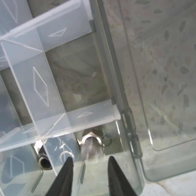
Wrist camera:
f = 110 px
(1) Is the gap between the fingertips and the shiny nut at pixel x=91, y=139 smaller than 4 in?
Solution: Yes
